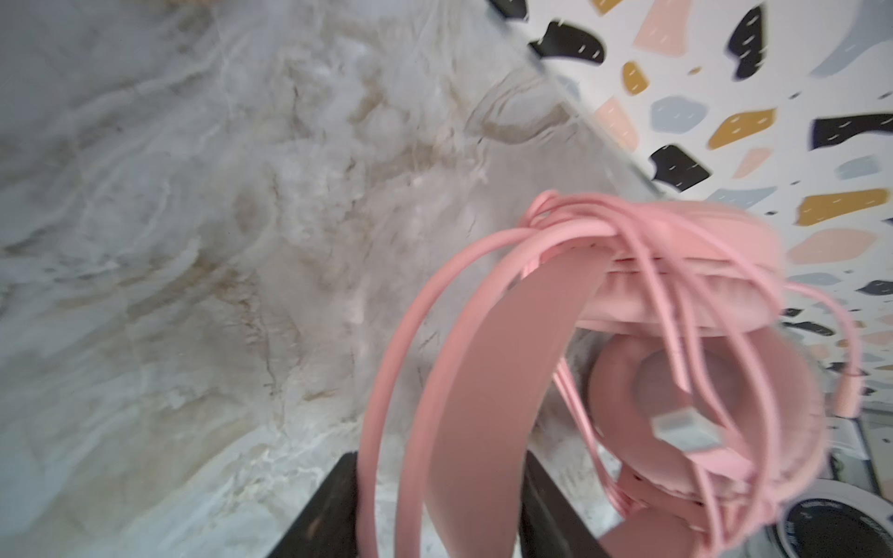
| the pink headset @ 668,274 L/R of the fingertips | Right |
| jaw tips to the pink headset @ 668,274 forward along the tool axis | 4.3 centimeters |
